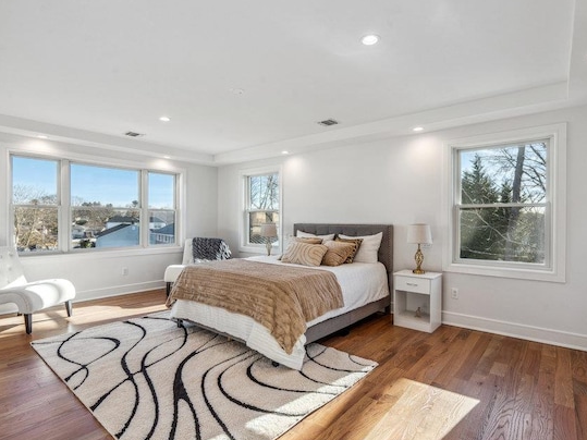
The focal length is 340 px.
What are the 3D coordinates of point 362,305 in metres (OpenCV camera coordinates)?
(0.77, 0.95, 3.83)

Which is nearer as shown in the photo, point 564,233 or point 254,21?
point 254,21

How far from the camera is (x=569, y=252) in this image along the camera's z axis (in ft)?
10.9

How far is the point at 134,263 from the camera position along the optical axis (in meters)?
5.70

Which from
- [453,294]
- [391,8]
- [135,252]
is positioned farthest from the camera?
[135,252]

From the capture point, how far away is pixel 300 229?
5349mm

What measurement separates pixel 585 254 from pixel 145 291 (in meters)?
5.90

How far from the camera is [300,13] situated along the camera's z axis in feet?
6.70

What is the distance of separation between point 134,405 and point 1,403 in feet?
3.02

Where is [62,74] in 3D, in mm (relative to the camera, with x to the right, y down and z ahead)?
(-1955, -1231, 2893)

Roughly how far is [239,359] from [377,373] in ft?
3.81

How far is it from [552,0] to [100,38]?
2784 millimetres

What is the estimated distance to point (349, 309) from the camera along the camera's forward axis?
142 inches

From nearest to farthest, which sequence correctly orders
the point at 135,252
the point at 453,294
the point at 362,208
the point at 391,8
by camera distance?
1. the point at 391,8
2. the point at 453,294
3. the point at 362,208
4. the point at 135,252

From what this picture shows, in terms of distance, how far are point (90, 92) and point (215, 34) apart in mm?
1764

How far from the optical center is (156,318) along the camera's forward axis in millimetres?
4168

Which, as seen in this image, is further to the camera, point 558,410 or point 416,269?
point 416,269

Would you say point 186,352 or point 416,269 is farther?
point 416,269

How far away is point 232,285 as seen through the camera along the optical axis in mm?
3240

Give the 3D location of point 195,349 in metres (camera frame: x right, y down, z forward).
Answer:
(-0.91, 1.20, 3.20)

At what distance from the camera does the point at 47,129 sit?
4.38 metres

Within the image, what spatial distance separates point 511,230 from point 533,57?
1.87 m

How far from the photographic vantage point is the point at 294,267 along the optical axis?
3789 mm
